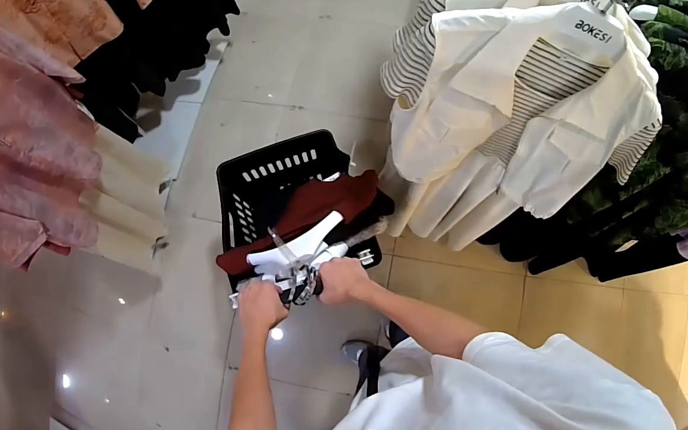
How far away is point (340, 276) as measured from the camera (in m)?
0.615

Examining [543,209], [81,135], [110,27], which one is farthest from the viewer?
[110,27]

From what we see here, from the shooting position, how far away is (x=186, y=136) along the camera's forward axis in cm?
160.8

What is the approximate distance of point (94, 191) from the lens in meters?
0.906

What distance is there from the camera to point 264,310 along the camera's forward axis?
598 millimetres

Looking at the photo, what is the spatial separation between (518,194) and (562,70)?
0.347m

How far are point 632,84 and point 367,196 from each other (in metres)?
0.540

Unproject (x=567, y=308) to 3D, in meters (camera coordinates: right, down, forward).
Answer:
(1.042, 0.446, 1.445)

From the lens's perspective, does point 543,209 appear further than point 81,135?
No

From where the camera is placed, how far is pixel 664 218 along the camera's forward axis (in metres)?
0.624

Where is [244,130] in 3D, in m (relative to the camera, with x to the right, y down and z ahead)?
(-0.459, -0.388, 1.620)

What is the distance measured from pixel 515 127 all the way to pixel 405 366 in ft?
1.442

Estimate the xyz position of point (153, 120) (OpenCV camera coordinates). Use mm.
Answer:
(-947, -462, 1600)

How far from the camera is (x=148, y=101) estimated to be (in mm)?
1627

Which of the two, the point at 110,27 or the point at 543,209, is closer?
the point at 543,209

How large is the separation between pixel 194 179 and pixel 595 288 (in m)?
1.945

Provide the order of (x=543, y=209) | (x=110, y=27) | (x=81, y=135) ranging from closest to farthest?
(x=543, y=209), (x=81, y=135), (x=110, y=27)

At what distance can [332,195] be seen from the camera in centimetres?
80.9

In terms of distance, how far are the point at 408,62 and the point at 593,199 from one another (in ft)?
2.057

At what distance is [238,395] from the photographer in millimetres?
450

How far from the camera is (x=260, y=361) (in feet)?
1.685

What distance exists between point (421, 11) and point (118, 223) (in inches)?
45.97
